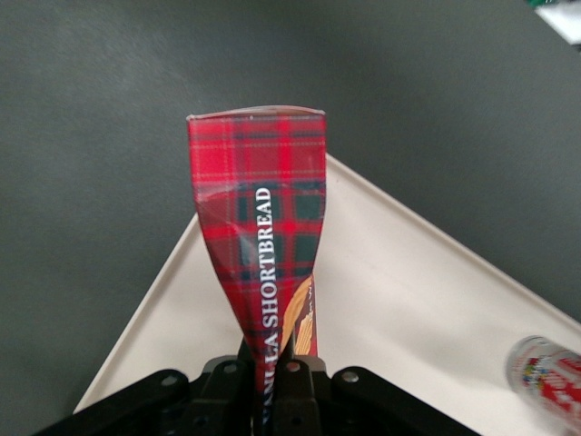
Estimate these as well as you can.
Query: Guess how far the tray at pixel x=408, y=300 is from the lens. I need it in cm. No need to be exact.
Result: The camera is 27 centimeters from the tray at pixel x=408, y=300.
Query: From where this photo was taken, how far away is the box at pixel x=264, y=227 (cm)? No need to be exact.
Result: Estimated at 10 centimeters.
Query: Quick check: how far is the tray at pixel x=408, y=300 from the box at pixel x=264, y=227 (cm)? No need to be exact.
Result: They're about 20 centimeters apart.
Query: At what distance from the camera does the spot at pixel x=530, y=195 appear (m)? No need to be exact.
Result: Approximately 0.28 meters.
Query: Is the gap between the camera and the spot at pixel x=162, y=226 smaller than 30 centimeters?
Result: Yes
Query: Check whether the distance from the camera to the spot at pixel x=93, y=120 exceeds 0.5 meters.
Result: No
